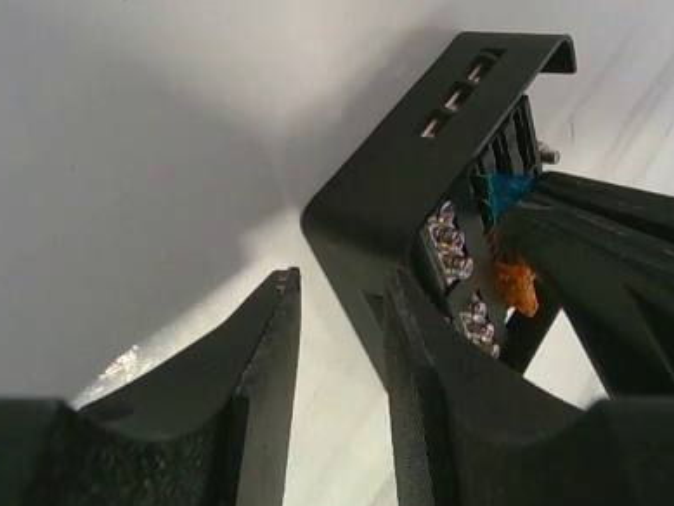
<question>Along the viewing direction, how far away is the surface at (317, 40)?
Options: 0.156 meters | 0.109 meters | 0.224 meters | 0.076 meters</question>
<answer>0.156 meters</answer>
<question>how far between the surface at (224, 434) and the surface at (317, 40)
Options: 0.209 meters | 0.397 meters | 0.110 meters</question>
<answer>0.110 meters</answer>
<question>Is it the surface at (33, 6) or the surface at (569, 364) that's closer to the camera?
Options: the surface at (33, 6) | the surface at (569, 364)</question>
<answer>the surface at (33, 6)</answer>
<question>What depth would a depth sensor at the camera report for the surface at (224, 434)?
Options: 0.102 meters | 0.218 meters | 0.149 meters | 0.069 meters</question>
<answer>0.069 meters</answer>
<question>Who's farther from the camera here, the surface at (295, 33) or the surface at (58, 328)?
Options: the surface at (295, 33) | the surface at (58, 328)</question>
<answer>the surface at (295, 33)</answer>
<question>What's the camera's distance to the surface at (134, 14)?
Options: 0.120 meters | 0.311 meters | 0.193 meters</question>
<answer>0.120 meters</answer>
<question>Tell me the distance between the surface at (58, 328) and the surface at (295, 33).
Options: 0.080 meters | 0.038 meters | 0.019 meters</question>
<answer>0.080 meters</answer>
